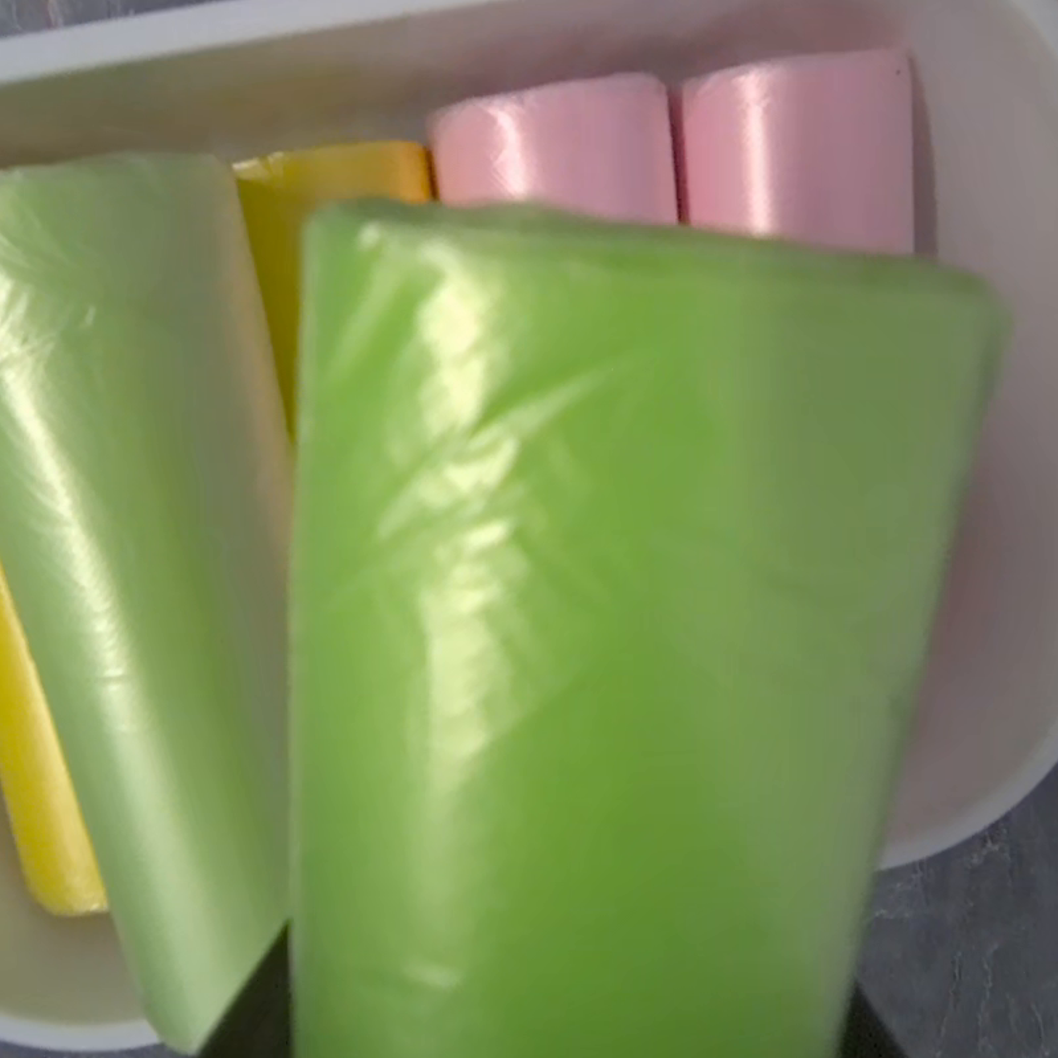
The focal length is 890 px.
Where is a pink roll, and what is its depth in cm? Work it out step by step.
Location: (796, 134)
Opposite edges: (679, 151), (913, 151)
Size in the image = 913 - 679 = 234 px
Physical size ~ 4.1 cm
Distance = focal length * physical size / size in the image = 890 * 4.1 / 234 = 15.6 cm
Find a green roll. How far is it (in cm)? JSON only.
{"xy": [81, 272], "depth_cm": 12.3}
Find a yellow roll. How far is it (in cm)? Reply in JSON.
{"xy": [54, 846], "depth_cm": 17.2}
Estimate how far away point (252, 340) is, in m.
0.141
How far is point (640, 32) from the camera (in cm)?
14.2
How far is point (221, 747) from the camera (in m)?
0.136
